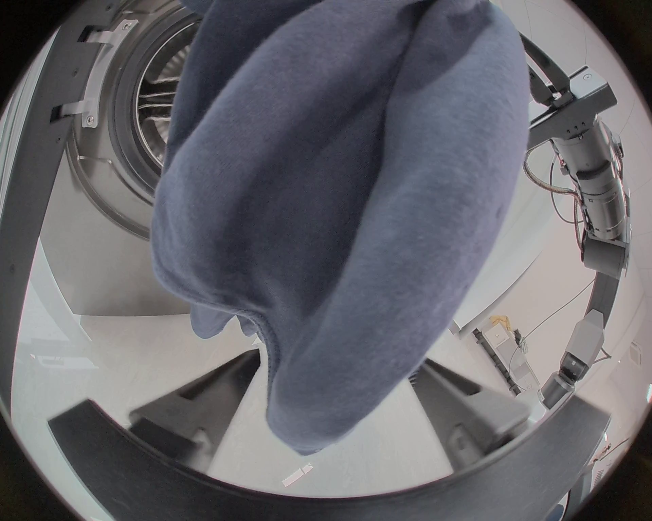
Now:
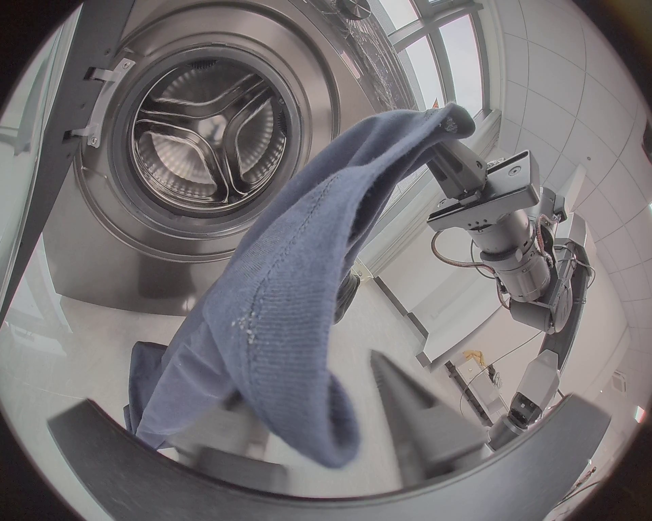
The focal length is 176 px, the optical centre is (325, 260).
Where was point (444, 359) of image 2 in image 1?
[472, 326]
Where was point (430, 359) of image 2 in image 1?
[460, 326]
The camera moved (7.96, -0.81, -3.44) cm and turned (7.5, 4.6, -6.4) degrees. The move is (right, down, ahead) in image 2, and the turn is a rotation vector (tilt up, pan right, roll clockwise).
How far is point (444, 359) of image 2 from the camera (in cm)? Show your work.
In image 1: (472, 326)
Lens distortion: too large to triangulate
Depth by eye ≈ 140.6 cm
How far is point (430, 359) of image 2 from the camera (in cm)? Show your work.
In image 1: (460, 326)
Lens distortion: too large to triangulate
Depth by eye ≈ 138.3 cm
